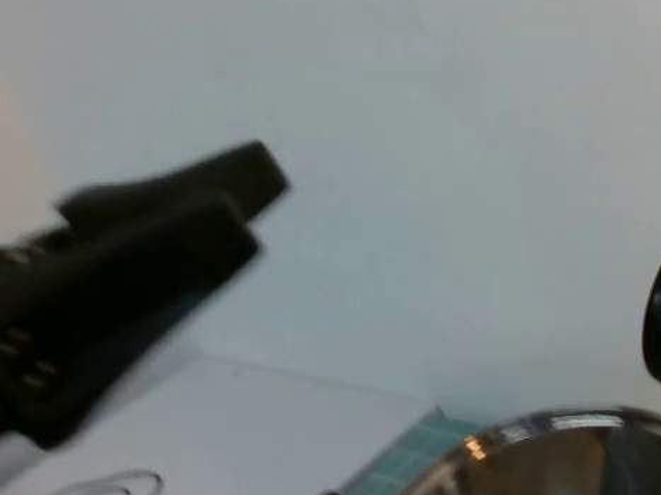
How much farther away does the point at column 46, row 143 sit than the point at column 382, row 335? A rough figure will do. -> roughly 0.35 metres
camera distance: the point at column 249, row 463 less than the point at column 119, row 417? Reply YES or NO. -> YES
So how far away from us is the point at column 657, row 30 in this picture? A rough figure will do. -> roughly 0.57 metres
Estimate how far from the lens the point at column 33, row 432 is. A rough figure will do. -> roughly 0.23 metres
How distant is the point at column 382, row 335 from the point at column 46, row 143? A rough figure will do. -> roughly 0.65 metres
